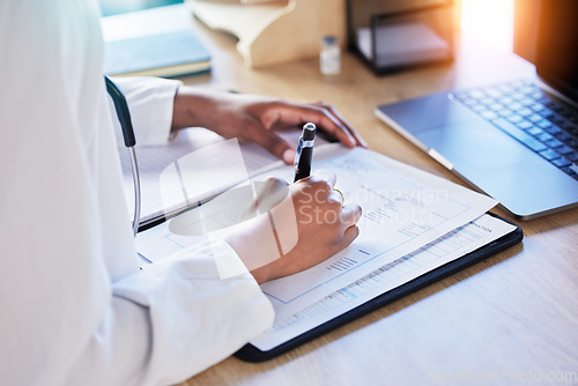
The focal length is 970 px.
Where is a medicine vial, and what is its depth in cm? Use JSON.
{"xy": [330, 56], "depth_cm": 133.7}
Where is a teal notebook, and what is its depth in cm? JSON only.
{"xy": [157, 56], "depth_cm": 137.9}
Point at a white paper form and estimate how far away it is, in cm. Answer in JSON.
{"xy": [379, 224], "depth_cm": 98.6}
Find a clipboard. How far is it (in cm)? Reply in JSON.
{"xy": [388, 295], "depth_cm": 89.6}
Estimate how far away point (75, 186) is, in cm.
78.6
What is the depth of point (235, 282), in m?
0.88
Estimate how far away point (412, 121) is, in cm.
117.7
